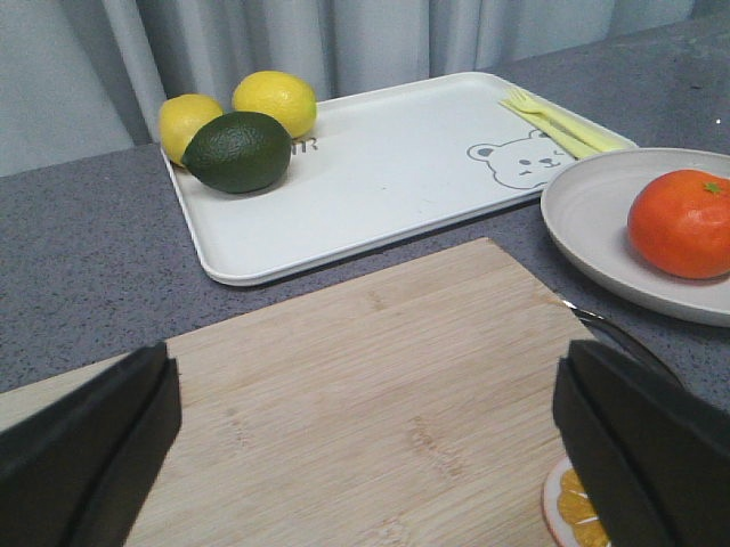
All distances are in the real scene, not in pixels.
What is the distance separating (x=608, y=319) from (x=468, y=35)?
1.521 ft

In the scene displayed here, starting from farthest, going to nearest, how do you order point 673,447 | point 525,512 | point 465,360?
point 465,360, point 525,512, point 673,447

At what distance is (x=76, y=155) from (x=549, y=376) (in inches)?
19.18

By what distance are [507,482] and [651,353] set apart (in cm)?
12.6

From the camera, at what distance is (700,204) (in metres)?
0.334

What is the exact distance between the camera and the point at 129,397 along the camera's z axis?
0.274ft

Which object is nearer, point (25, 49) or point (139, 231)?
point (139, 231)

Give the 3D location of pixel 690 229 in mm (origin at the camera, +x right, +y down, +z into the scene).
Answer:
(191, -11, 331)

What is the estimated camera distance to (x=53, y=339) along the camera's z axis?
0.346 meters

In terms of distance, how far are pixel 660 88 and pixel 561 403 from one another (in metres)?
0.639

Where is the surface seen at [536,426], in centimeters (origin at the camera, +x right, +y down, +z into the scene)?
(7.9, 8.2, 25.9)

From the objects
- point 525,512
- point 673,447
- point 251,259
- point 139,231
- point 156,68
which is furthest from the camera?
point 156,68

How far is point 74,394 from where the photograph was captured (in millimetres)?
77

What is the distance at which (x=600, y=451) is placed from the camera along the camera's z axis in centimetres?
8.7

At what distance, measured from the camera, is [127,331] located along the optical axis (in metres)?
0.348

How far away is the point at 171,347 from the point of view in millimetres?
310

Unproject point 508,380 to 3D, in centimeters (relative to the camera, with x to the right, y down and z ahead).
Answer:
(7.2, 6.6, 28.2)

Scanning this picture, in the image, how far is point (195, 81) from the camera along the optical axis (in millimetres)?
592

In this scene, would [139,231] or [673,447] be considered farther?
[139,231]

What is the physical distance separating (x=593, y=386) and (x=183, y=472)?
21.2cm

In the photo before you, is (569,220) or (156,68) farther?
(156,68)

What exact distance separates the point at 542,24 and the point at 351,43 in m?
0.289

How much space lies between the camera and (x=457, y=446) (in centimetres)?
25.3
